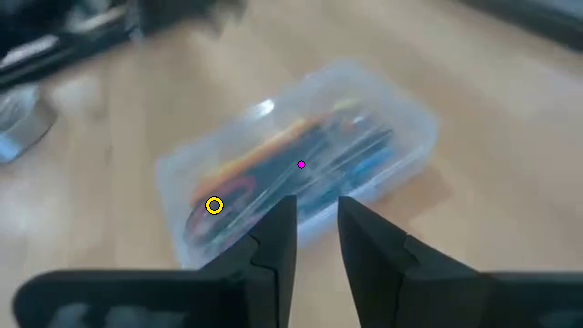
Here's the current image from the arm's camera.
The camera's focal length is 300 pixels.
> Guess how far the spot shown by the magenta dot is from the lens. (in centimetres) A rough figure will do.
28
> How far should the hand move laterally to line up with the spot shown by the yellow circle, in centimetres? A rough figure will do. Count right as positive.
-8
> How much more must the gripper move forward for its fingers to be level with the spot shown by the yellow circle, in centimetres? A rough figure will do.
15
